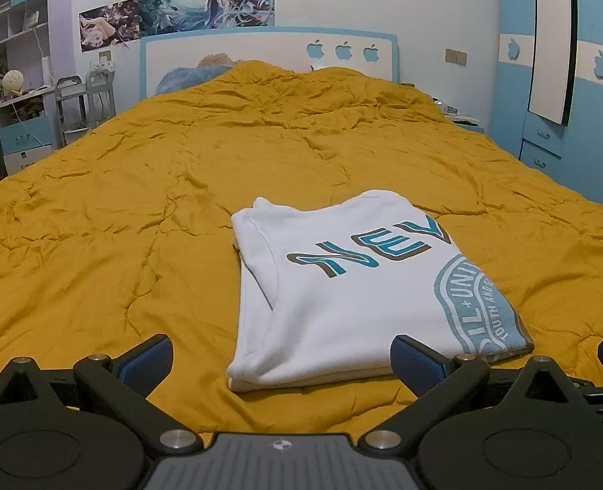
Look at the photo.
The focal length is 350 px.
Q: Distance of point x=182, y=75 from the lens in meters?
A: 1.51
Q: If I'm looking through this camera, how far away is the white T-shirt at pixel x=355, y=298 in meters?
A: 0.27
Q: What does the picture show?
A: A folded white garment with printed lettering lies on a mustard-yellow quilt on a bed, with black gripper parts at the bottom of the view.
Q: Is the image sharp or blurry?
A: The image is mostly sharp, with the garment's lettering and the bedding's folds clearly visible.
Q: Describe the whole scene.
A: A bedroom is seen from the foot of a bed covered with a mustard-yellow quilt, with a folded white garment with blue and brown print lying on it. The headboard is white with a light blue border and apple shapes, and colourful posters hang on the wall behind it. Blue and white cabinets stand on the right, a desk area is on the left, and black gripper parts show along the bottom.
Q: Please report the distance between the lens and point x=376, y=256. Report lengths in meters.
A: 0.35
